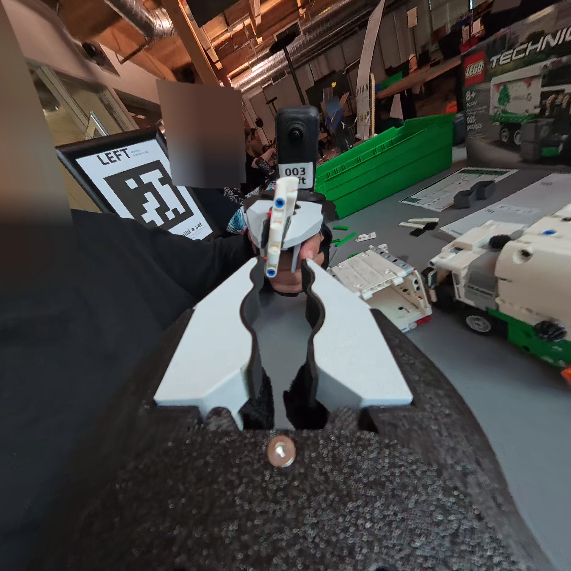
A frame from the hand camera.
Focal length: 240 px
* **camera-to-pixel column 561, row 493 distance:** 13.2 centimetres
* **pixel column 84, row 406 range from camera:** 21.5 centimetres
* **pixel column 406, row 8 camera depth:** 480.1 centimetres
